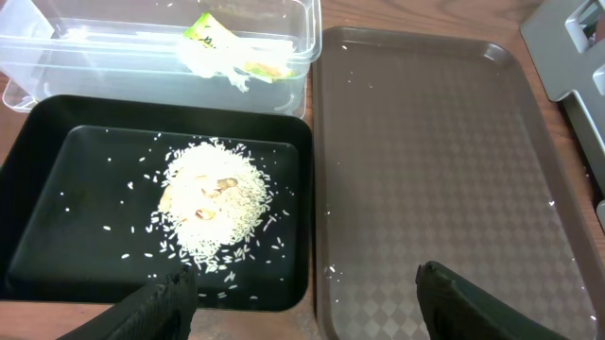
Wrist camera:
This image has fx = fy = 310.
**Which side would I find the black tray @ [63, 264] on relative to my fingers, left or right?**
left

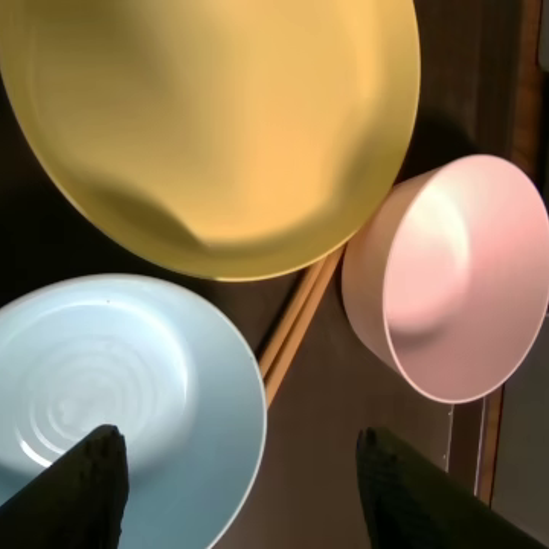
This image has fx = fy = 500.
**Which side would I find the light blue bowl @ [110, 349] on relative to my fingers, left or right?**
left

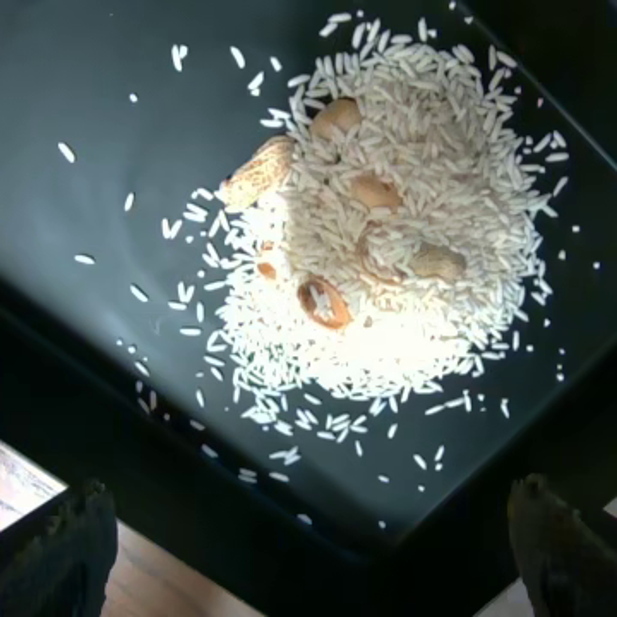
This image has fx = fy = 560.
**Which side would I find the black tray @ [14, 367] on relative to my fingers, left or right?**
left

